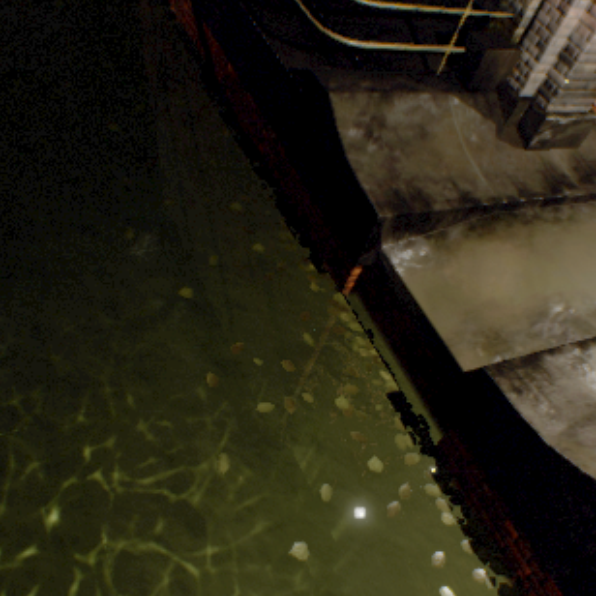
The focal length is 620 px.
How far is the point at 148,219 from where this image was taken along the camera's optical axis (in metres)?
11.1

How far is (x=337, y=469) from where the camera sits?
7.38 metres

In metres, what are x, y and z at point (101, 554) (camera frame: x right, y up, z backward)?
(-2.54, -3.33, -7.75)

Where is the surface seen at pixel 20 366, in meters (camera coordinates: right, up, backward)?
(-4.18, -1.07, -9.29)

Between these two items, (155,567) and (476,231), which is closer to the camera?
(476,231)

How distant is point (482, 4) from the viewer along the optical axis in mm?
7200

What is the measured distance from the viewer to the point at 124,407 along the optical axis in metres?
9.07

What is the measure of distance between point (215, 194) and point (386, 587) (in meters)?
5.64

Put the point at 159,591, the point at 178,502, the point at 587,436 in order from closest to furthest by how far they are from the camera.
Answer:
the point at 587,436 → the point at 159,591 → the point at 178,502

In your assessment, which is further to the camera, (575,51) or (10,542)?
(10,542)

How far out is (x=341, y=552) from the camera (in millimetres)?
7188

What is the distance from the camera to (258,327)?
8.36m

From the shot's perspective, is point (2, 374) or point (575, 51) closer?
point (575, 51)

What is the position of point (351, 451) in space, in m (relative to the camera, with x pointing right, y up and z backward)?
(0.62, -1.80, -7.04)

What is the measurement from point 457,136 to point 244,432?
4.83m

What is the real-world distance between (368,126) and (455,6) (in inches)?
97.1

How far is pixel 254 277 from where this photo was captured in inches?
324

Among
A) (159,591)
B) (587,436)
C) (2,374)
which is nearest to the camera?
(587,436)

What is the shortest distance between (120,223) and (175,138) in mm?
2005

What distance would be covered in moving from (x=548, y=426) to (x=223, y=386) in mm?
5676

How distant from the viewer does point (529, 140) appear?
6782 millimetres

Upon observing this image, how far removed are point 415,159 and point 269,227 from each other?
214 centimetres

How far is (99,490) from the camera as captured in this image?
8.20 meters
